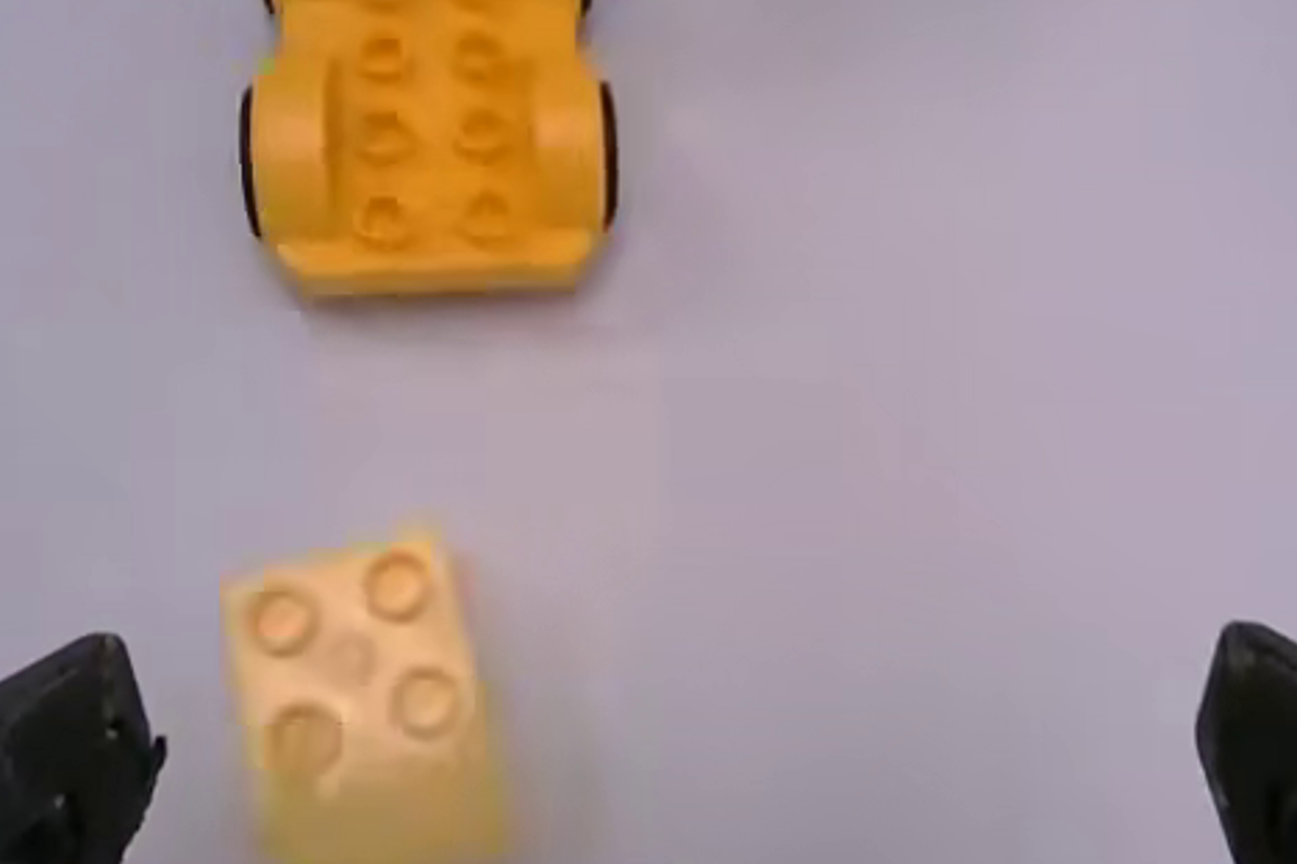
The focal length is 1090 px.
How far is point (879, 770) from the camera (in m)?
0.168
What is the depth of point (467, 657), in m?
0.152
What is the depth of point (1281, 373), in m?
0.205
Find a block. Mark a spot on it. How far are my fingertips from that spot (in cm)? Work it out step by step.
Where the fingertips would meet: pixel (675, 693), depth ≈ 9.5 cm
Block: pixel (370, 751), depth ≈ 14.5 cm
Forward = object depth - fingertip depth = 14.5 - 9.5 = 5.0 cm
Right of the fingertips ≈ -4.0 cm
Down from the fingertips ≈ 2.7 cm
Total distance = √(forward² + right² + down²) = √(5.0² + (-4.0)² + 2.7²) = 6.9 cm
